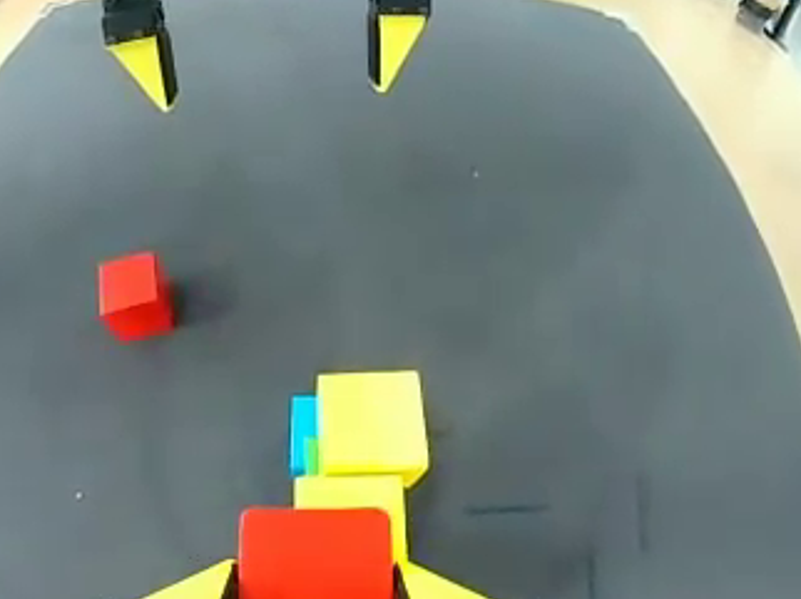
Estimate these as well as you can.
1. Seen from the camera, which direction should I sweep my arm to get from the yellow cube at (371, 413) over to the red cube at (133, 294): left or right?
left
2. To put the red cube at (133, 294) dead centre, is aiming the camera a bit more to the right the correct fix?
no
